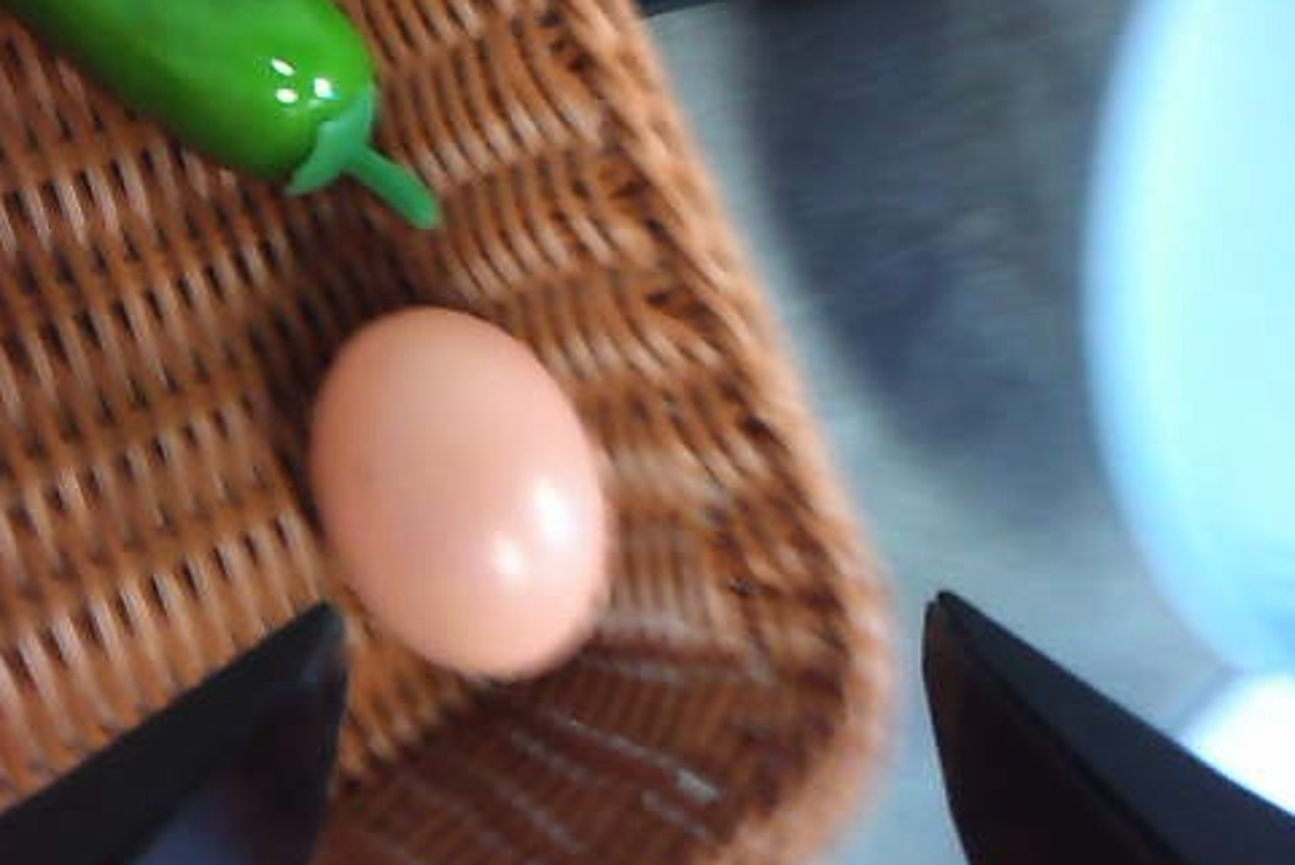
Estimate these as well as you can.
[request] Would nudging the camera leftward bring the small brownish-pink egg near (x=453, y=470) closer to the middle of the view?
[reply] Yes
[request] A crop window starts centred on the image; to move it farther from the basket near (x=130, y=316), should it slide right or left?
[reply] Right
